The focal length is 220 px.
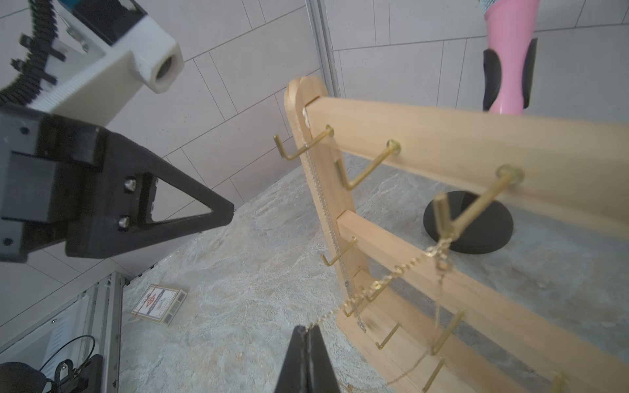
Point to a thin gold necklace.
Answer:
(439, 247)

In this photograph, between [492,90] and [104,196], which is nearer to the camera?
[104,196]

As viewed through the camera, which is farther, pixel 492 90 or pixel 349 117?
pixel 492 90

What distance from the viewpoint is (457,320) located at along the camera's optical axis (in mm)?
124

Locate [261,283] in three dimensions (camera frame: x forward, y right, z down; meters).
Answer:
(0.401, -0.079, 0.127)

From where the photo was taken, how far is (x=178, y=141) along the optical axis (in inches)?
20.58

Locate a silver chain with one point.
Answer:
(324, 204)

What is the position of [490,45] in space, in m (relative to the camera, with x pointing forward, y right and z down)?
(0.209, 0.177, -0.145)

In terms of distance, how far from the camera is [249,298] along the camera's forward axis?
0.39 meters

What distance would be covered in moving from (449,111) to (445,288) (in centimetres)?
9.5

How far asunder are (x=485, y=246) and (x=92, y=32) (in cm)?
44.3

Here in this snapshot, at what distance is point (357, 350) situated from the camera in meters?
0.28

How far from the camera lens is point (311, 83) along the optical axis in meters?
0.13

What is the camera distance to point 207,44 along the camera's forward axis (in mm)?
479

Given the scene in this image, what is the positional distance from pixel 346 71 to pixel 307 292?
0.54 metres

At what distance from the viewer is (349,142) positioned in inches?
4.59

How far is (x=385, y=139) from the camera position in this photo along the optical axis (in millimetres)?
98

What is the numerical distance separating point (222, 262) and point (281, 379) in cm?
43.9
